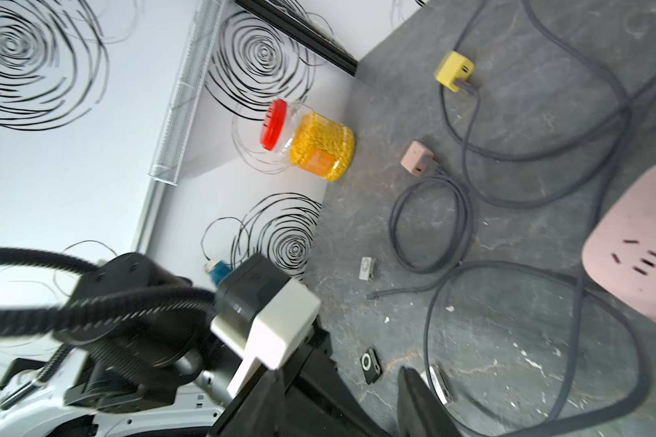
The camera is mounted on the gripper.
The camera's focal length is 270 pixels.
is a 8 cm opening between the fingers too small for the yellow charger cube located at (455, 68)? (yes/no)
No
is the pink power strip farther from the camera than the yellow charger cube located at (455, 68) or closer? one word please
closer
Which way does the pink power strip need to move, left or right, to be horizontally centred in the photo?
left
